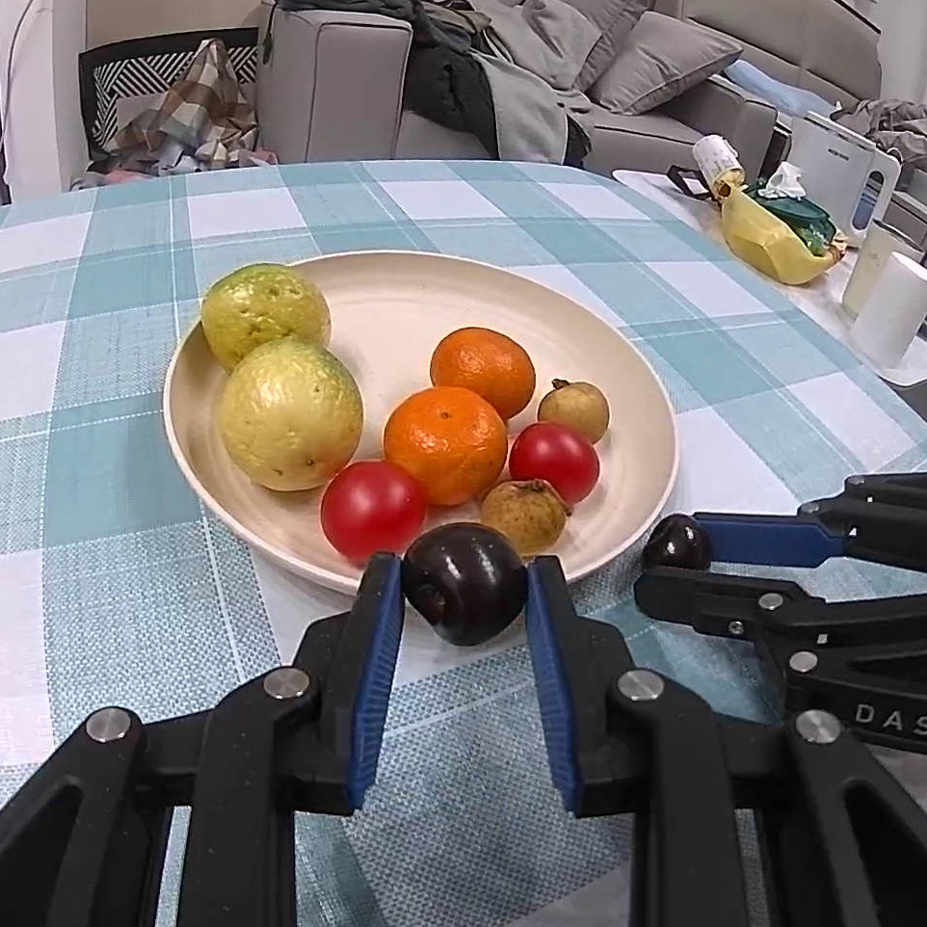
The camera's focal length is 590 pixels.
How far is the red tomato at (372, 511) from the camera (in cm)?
19.9
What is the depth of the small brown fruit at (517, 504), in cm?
20.9
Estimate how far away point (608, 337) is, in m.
0.300
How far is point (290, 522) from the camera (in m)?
0.214
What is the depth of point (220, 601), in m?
0.189
